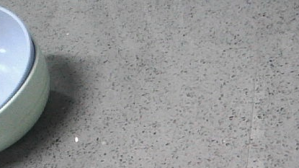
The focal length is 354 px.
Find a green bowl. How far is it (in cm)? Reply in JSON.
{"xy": [9, 122], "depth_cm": 26.9}
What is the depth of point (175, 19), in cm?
37.2
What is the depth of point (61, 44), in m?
0.39
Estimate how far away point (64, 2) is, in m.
0.45
